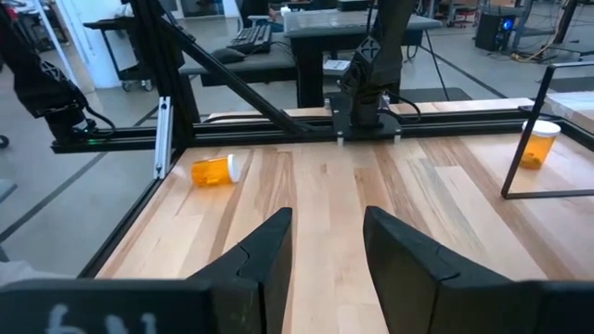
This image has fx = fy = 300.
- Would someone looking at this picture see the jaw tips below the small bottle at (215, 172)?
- Yes.
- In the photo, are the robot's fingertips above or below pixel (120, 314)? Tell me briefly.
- In the photo, the robot's fingertips are above pixel (120, 314).
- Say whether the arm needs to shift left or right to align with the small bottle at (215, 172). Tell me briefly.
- Easy: left.
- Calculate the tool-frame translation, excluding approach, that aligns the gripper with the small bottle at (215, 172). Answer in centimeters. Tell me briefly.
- It's 14.6 centimeters left and 11.7 centimeters down.
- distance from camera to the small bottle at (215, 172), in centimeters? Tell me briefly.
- It's roughly 47.6 centimeters from the lens.
